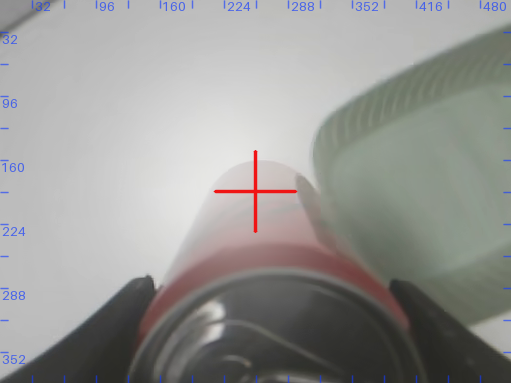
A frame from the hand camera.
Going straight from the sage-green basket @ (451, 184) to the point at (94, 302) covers 29 cm.
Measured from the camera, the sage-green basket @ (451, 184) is 37 cm away.
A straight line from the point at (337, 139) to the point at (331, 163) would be 2 cm long.
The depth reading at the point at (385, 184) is 37 cm.
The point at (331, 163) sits 37 cm from the camera.
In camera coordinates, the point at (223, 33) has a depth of 38 cm.
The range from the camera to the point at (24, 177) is 38 cm.
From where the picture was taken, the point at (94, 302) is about 37 cm away.
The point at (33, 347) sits 37 cm from the camera.
